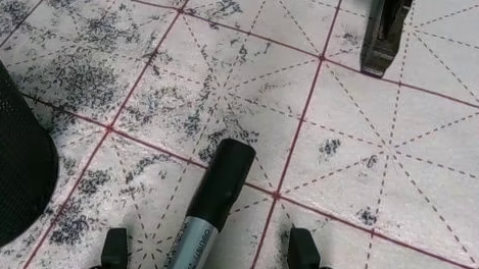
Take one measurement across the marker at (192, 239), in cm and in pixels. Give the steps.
Actual size ≈ 1.6 cm
Edges: (180, 234), (212, 249)
Size in pixels = sqrt((212 - 180)^2 + (249 - 234)^2) = 35 px
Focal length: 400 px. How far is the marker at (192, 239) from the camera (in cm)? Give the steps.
Depth = focal length * actual size / size in pixels = 400 * 1.6 / 35 = 18.3 cm
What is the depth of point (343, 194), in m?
0.207
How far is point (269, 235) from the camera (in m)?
0.196
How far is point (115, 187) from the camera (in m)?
0.210
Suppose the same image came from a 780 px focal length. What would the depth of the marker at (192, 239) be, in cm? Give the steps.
Depth = focal length * actual size / size in pixels = 780 * 1.6 / 35 = 35.7 cm
